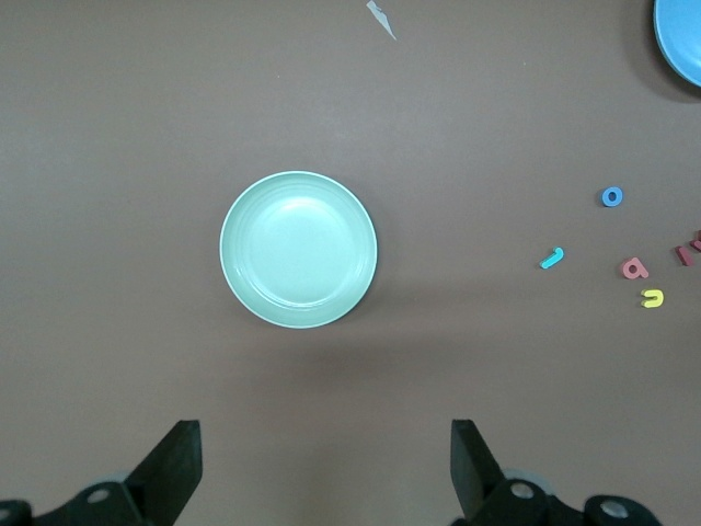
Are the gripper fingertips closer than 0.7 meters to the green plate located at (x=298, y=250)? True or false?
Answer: True.
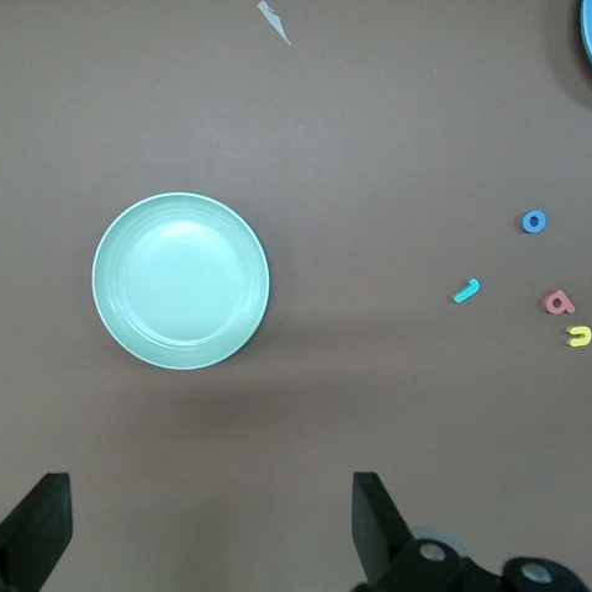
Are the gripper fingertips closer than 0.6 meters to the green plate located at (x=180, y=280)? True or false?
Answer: True.
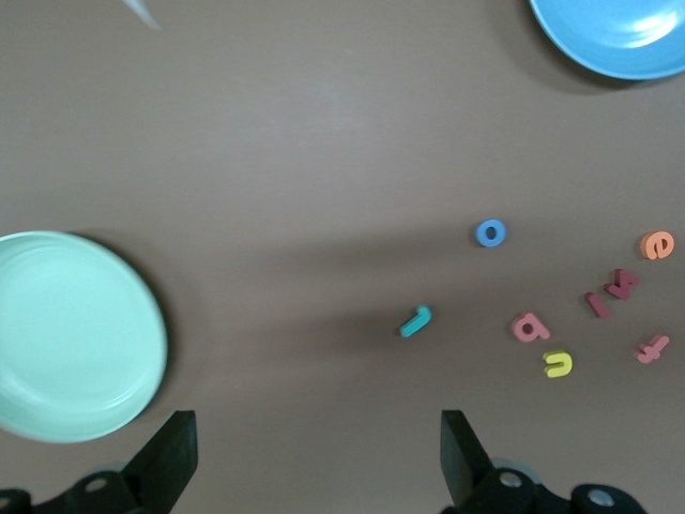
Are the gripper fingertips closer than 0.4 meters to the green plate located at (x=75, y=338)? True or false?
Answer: True.
